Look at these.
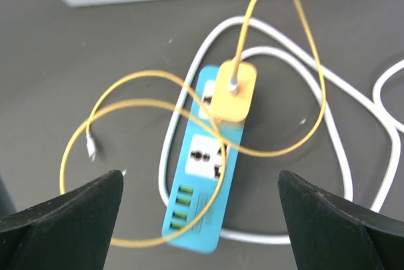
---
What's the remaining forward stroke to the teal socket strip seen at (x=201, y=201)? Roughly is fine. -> 22 mm.
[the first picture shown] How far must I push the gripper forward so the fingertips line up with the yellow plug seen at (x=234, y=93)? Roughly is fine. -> 57 mm.
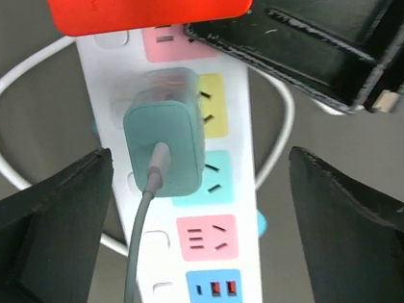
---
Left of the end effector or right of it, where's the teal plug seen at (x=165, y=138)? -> Left.
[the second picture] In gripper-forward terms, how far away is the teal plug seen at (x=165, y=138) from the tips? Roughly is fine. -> 6 mm.
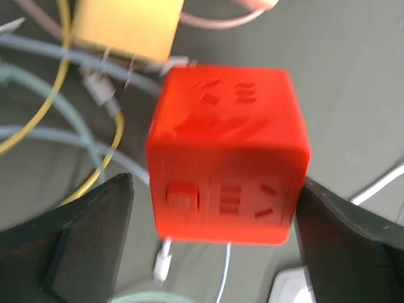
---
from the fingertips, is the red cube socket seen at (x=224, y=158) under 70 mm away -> Yes.
